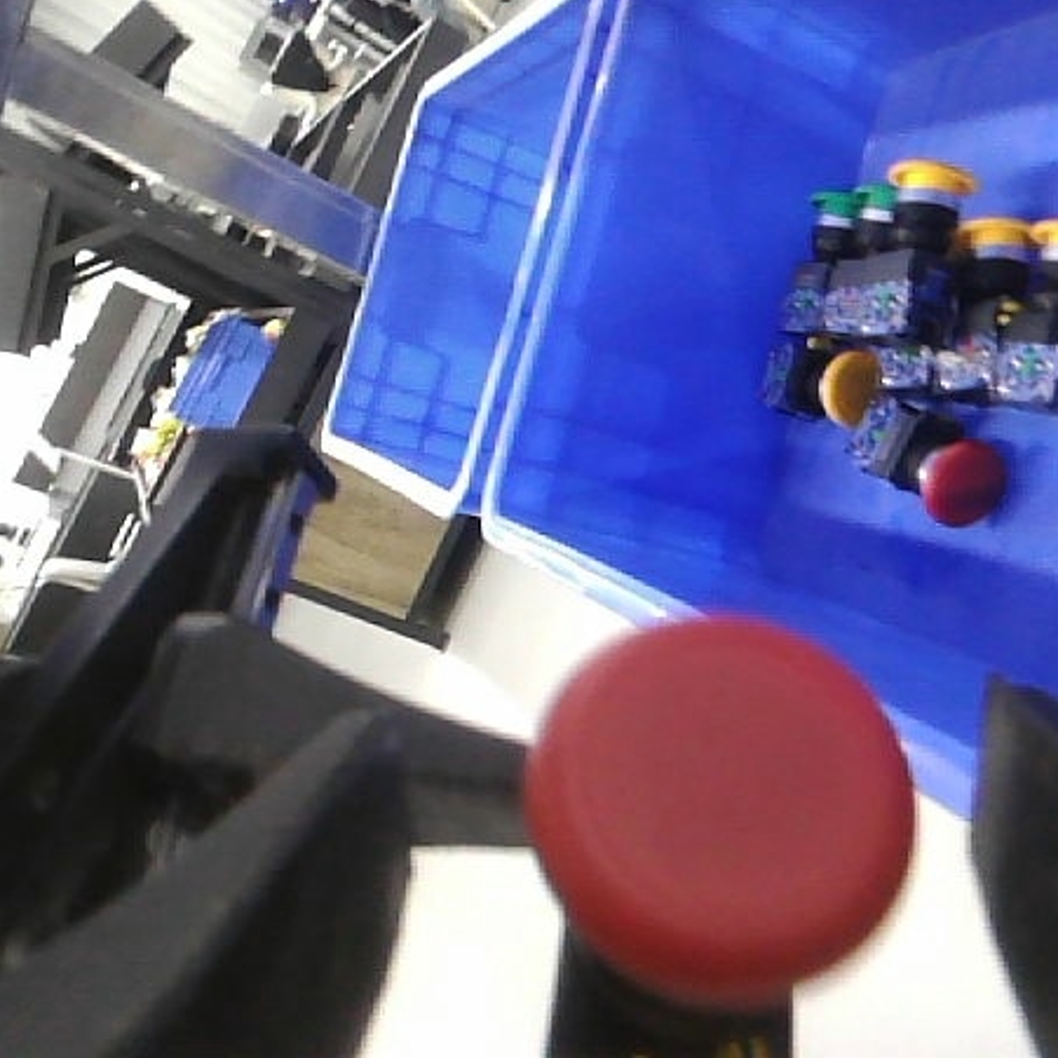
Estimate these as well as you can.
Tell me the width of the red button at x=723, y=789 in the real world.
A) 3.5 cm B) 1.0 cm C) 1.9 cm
A) 3.5 cm
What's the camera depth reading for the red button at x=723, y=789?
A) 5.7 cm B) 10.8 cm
B) 10.8 cm
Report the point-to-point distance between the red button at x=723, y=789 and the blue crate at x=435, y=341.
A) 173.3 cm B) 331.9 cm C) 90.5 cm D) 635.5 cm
C) 90.5 cm
